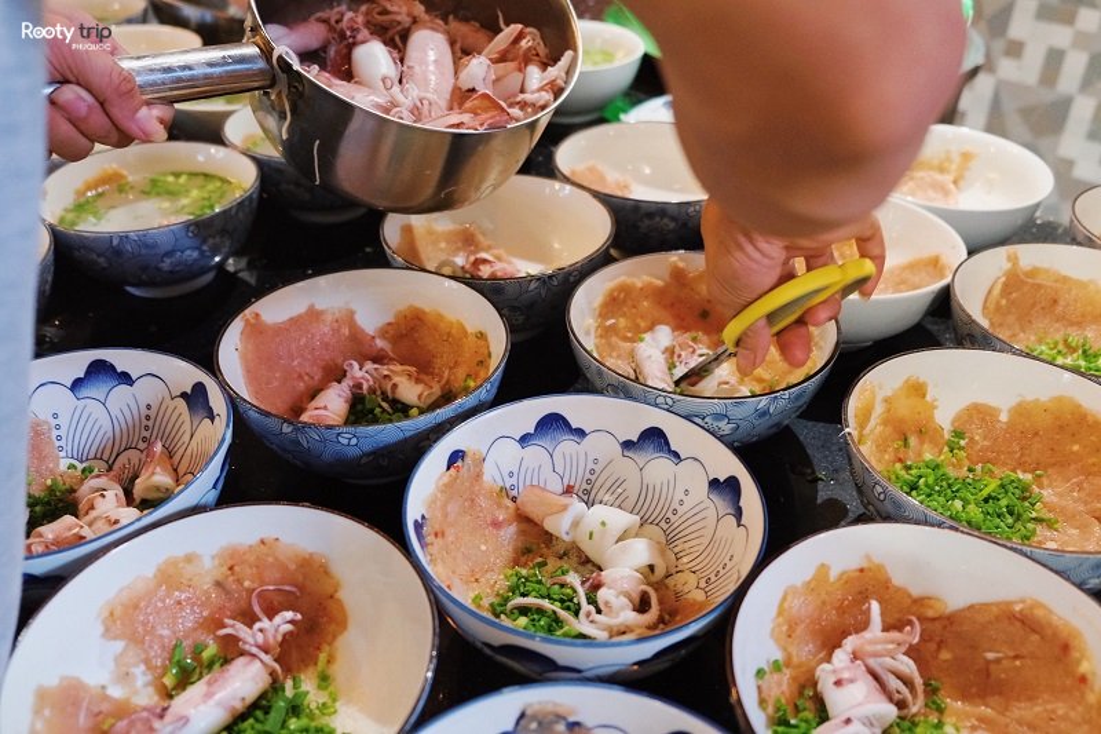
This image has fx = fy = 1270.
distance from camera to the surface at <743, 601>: 52.2 cm
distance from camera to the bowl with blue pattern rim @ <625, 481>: 62.0 cm
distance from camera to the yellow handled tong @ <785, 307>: 60.5 cm
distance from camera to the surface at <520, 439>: 61.7 cm
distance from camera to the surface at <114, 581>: 54.4 cm
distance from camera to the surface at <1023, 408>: 65.5 cm
